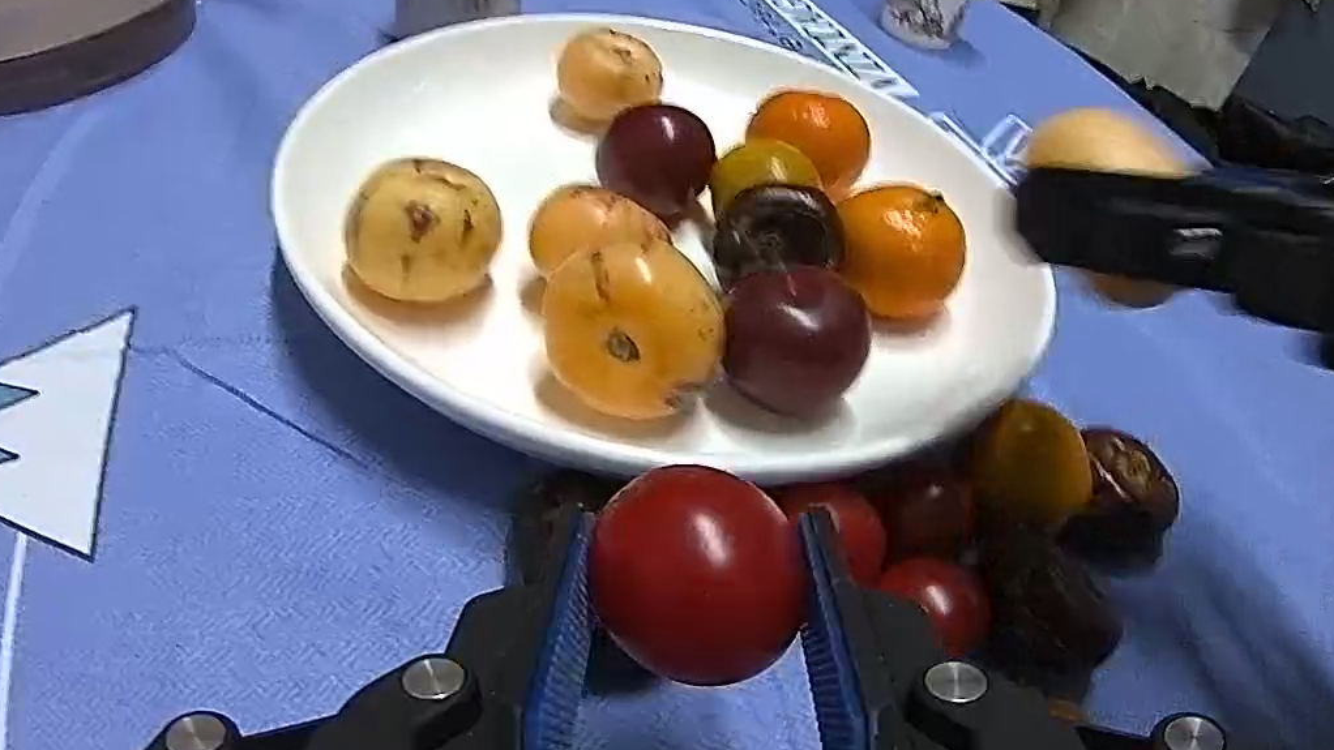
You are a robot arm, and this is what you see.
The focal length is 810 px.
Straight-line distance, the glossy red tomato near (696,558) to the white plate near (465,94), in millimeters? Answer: 254 millimeters
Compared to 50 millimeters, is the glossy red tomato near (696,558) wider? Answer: No
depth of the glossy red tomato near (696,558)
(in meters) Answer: 0.102 meters
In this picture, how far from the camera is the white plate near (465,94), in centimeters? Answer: 30.4 centimeters
